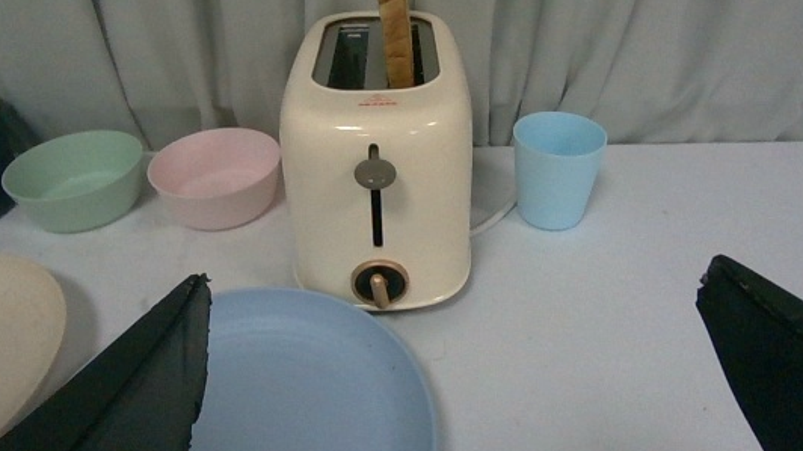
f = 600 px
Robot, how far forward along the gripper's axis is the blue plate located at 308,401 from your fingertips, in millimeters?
167 mm or so.
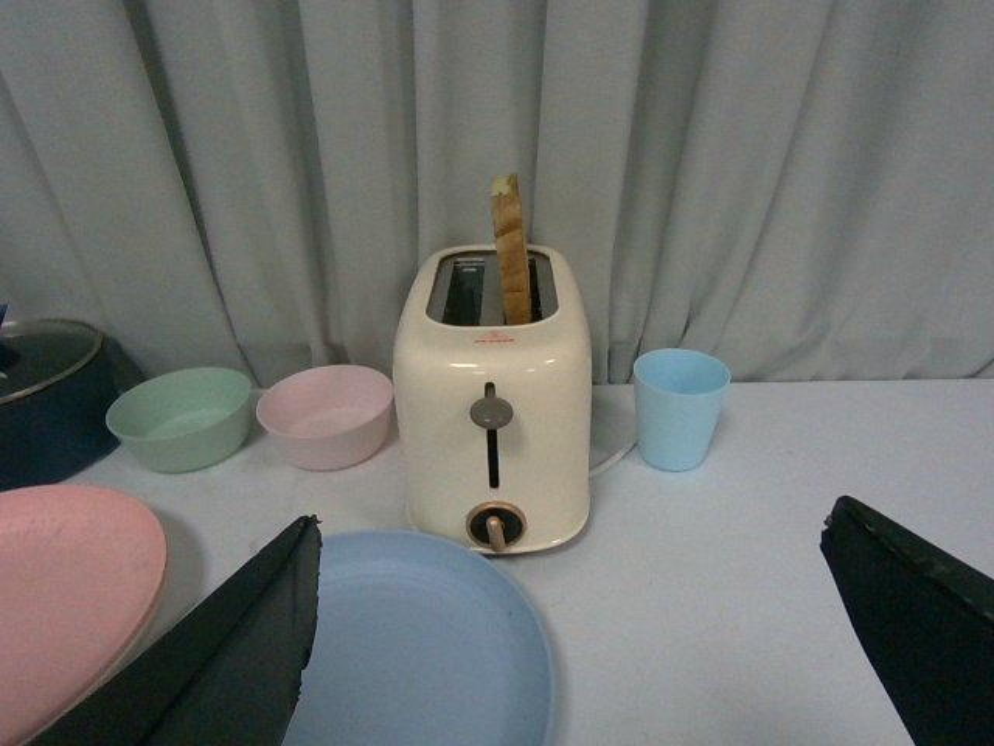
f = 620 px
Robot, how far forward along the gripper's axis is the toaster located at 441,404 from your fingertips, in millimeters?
239 mm or so.
